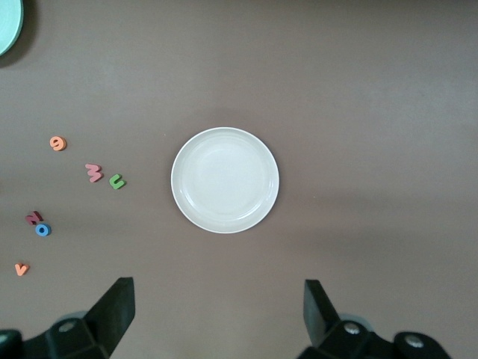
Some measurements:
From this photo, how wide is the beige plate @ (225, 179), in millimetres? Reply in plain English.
The physical width of the beige plate @ (225, 179) comes out to 201 mm.
